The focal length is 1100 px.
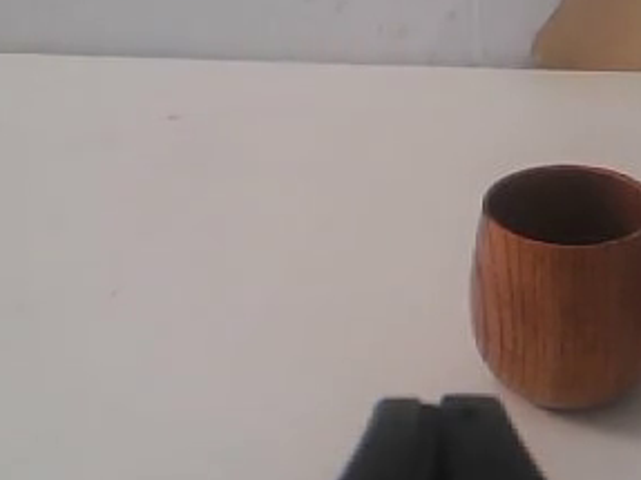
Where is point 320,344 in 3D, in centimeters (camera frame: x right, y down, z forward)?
(0.0, 4.4, 46.8)

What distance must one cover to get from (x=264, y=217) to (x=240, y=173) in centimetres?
5.1

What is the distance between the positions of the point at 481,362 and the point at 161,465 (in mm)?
131

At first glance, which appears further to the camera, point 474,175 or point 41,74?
point 41,74

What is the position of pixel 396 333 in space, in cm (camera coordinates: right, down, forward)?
(3.2, 4.0, 47.1)

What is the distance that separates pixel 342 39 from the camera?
2.340ft

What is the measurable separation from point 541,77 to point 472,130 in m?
0.091

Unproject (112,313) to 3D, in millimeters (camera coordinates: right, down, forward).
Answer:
(-90, 32, 496)

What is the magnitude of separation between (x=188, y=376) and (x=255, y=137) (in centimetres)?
22.0

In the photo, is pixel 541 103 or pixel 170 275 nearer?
pixel 170 275

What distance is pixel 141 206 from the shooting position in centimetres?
57.7

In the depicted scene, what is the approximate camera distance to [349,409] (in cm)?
43.1

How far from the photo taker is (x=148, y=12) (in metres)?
0.734

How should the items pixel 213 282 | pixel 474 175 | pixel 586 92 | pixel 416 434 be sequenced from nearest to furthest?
pixel 416 434 → pixel 213 282 → pixel 474 175 → pixel 586 92

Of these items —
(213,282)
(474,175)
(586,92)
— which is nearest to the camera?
(213,282)

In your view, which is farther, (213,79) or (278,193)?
(213,79)

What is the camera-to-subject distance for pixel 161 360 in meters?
0.466

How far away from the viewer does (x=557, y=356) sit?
1.321ft

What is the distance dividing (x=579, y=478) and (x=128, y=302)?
21.7 centimetres

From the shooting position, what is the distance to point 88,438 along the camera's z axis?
16.82 inches

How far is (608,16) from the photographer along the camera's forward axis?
66.5cm

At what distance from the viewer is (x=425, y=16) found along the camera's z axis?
692 millimetres

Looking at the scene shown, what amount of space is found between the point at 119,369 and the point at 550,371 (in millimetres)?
175
